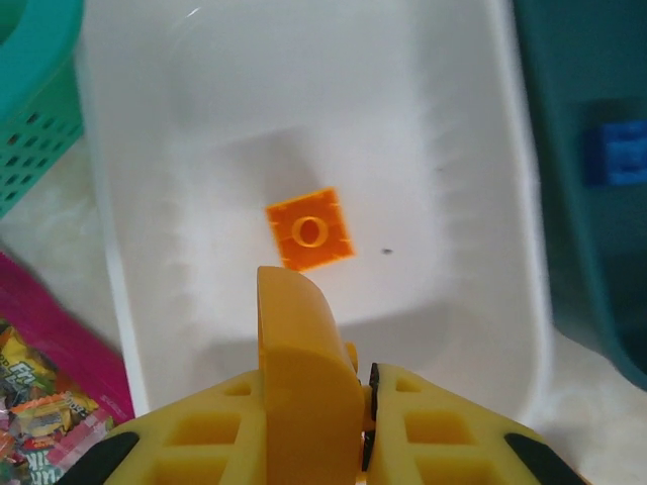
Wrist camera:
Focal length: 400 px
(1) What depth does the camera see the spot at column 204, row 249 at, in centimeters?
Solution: Somewhere near 21.0 cm.
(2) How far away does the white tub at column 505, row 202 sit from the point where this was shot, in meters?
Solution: It's 0.161 m away.
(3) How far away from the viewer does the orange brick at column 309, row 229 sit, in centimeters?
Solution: Around 17.3 cm.
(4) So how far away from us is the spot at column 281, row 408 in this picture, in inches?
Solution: 2.7 in from the camera.
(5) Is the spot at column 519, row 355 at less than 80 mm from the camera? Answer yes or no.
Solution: No.
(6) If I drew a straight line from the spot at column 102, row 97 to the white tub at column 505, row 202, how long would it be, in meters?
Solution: My estimate is 0.161 m.
